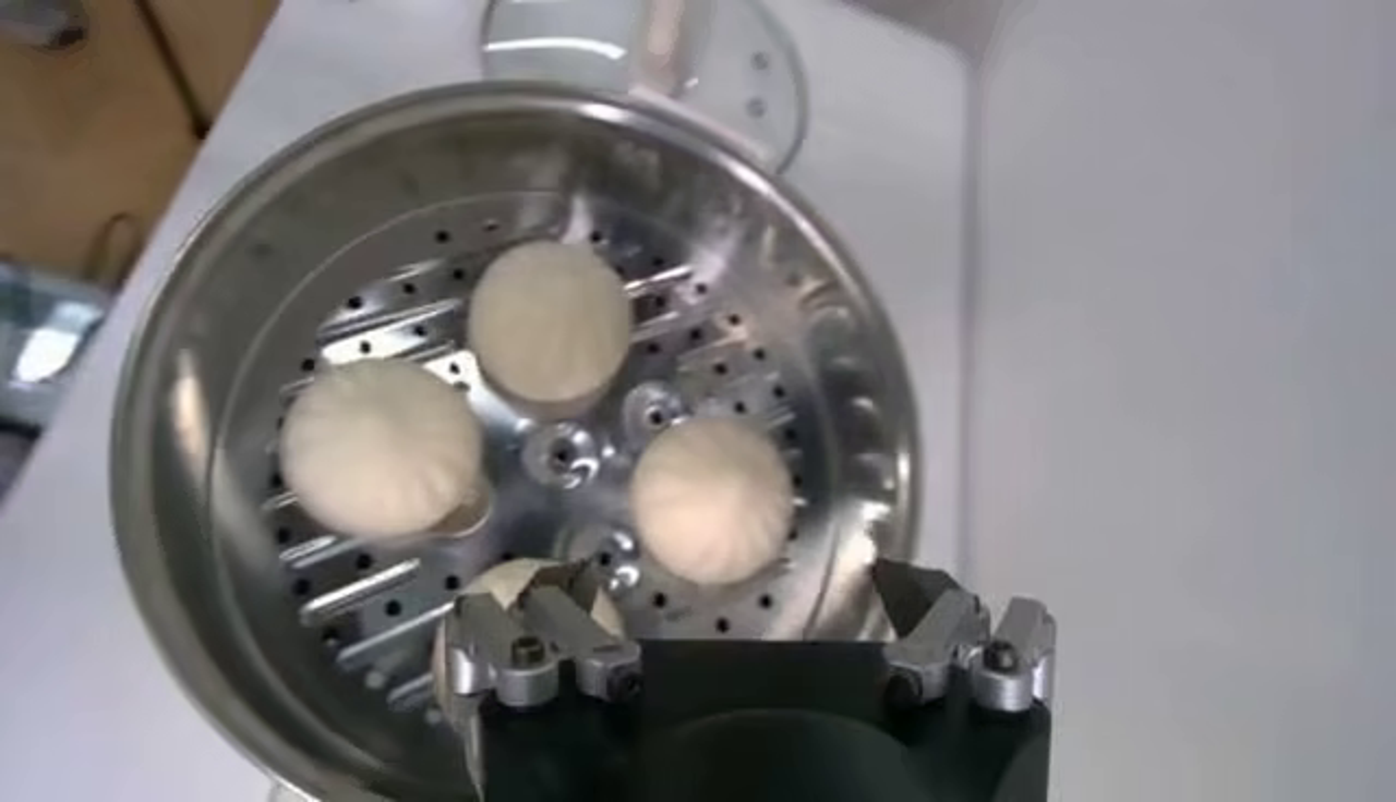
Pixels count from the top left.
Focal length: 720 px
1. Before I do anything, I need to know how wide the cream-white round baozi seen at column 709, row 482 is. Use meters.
0.072
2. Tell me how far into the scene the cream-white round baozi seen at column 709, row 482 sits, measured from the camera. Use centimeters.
31.5
